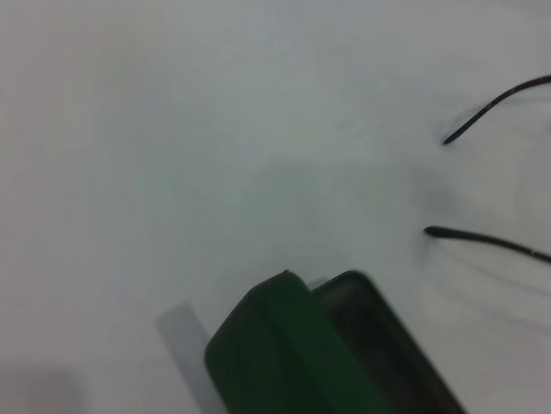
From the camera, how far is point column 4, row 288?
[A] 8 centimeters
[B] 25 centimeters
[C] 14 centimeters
B
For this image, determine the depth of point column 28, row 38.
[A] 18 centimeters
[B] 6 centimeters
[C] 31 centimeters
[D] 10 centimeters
C
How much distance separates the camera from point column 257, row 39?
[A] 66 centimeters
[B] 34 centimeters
B
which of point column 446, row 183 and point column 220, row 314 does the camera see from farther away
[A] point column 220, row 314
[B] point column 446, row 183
B
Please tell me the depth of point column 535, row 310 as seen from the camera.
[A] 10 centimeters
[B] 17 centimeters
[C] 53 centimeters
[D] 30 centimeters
D
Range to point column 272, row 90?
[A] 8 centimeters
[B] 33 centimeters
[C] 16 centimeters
B
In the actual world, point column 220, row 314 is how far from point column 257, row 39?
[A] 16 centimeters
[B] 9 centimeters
A
